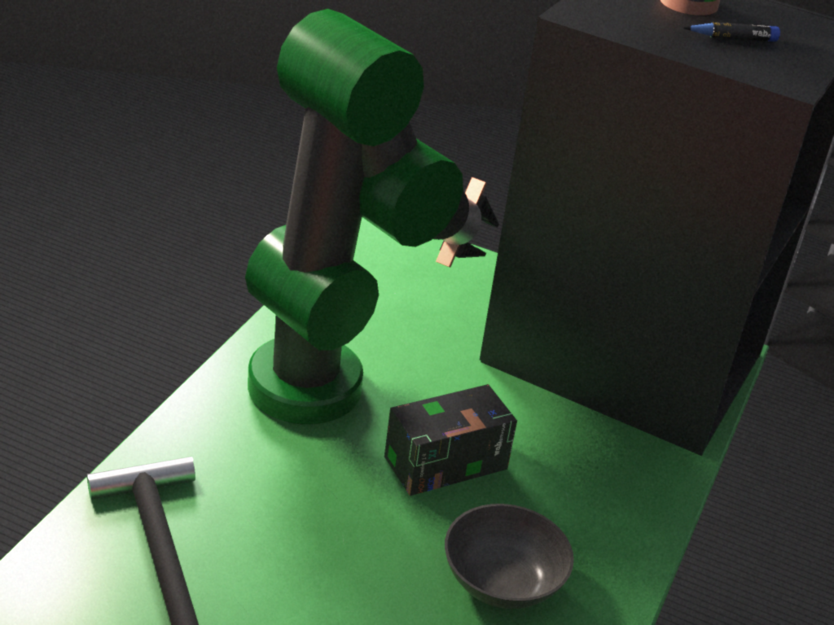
### distance the bowl at (508, 555) and the marker at (737, 31)
Roughly 60cm

### How far would I have to move to get from the box at (449, 439) to the spot at (314, 609) in a straight line?
Roughly 24cm

### Are the camera and the spot at (335, 567) separated by more than 87cm? Reply YES or NO.
YES

### which one closer to camera, the hammer at (155, 523) or the spot at (249, 1)?
The hammer at (155, 523)

### Which is closer to the camera if you compare the bowl at (508, 555) and the spot at (831, 491)?
The bowl at (508, 555)

### What distance is the marker at (737, 31) from the camera at?
Roughly 135cm

### distance from the hammer at (155, 523) to the spot at (831, 491)?
Roughly 193cm

### How far back from the lens is the box at (449, 439)?
Roughly 139cm

